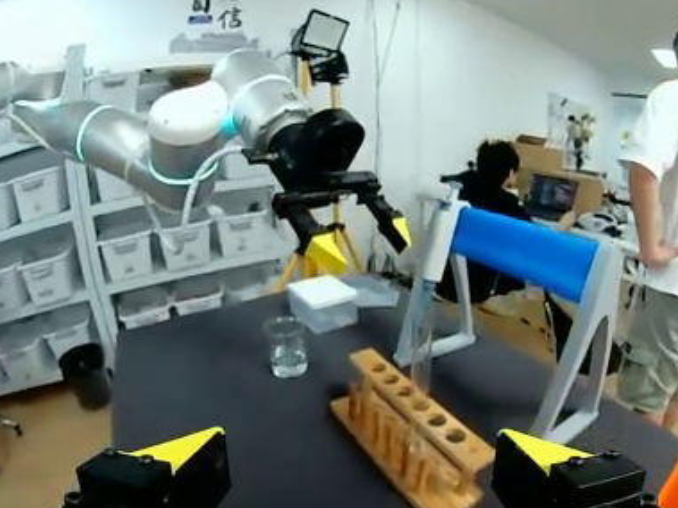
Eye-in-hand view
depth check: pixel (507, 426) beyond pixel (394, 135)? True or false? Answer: False
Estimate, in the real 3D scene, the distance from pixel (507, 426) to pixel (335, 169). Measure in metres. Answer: Approximately 0.40 meters
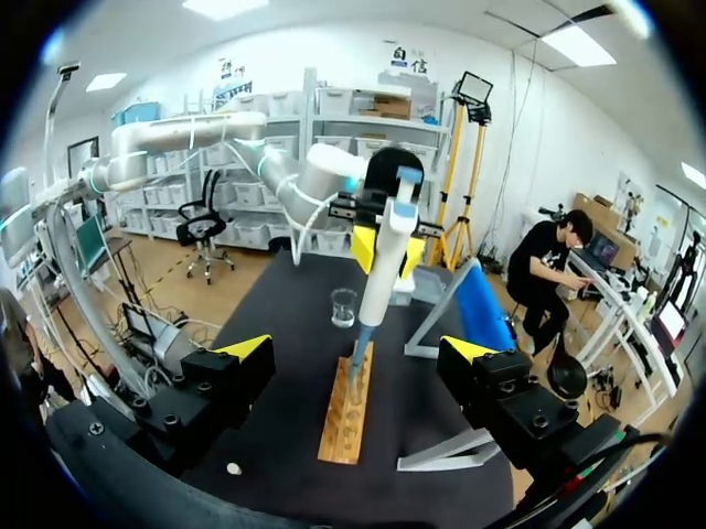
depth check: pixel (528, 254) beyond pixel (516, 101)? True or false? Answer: False
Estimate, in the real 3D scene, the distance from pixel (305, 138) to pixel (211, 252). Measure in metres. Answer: Approximately 1.61 meters
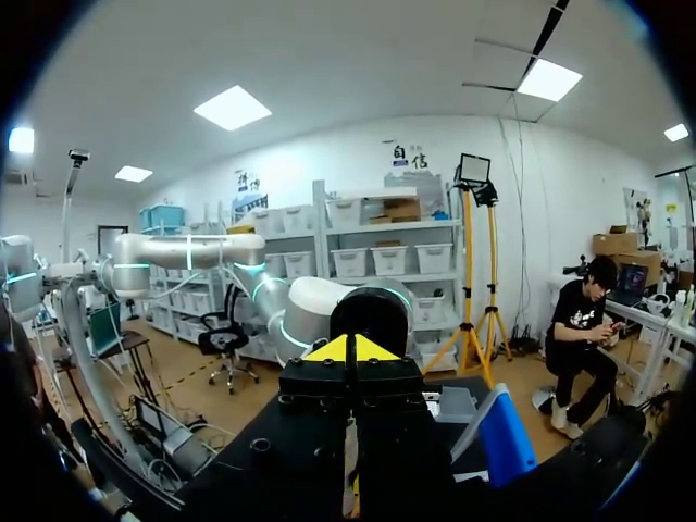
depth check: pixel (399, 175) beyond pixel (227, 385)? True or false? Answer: True
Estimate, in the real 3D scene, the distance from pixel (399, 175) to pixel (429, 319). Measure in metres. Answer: Approximately 1.43 meters
